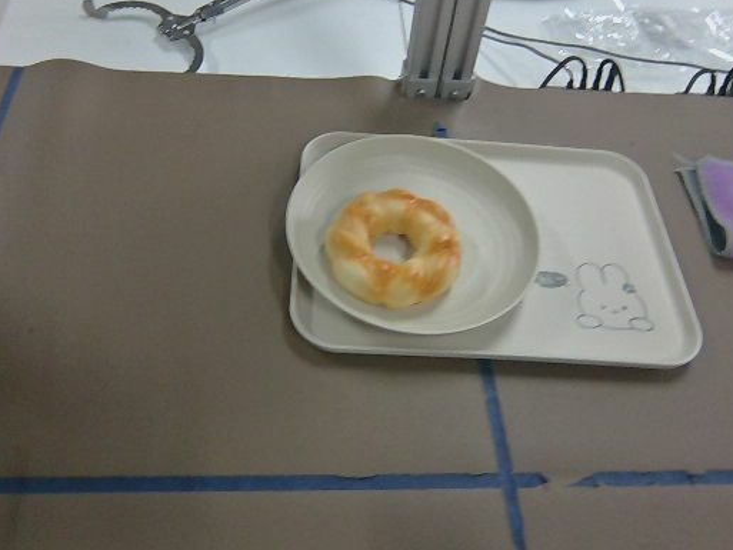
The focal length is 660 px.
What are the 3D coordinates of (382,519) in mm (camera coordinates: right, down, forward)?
(10, 151, 414)

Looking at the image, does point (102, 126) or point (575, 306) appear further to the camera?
point (102, 126)

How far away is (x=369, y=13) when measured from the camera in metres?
0.90

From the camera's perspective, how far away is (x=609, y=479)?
1.448ft

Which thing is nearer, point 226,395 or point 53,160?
point 226,395

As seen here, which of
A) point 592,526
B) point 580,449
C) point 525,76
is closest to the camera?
point 592,526

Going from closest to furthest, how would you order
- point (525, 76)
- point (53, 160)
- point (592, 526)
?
point (592, 526) → point (53, 160) → point (525, 76)

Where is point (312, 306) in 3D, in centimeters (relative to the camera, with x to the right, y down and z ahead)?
(-4.0, 2.3, 49.3)

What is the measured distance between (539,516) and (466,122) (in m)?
0.36

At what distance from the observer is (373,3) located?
0.92 meters

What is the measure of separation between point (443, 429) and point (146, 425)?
0.643ft

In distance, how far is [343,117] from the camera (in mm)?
621

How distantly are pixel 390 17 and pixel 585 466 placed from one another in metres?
0.67

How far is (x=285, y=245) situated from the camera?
1.736ft

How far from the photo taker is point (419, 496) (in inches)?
16.70

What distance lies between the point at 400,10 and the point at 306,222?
1.696 feet

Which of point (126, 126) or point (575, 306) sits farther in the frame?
point (126, 126)

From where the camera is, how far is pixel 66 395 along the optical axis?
0.44 m

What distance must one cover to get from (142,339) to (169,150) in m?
0.19

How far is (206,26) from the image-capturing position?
851 millimetres

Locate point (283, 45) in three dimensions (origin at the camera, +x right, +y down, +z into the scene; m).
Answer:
(-0.106, -0.295, 0.845)

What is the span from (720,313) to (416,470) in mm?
283

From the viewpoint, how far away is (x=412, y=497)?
0.42 metres
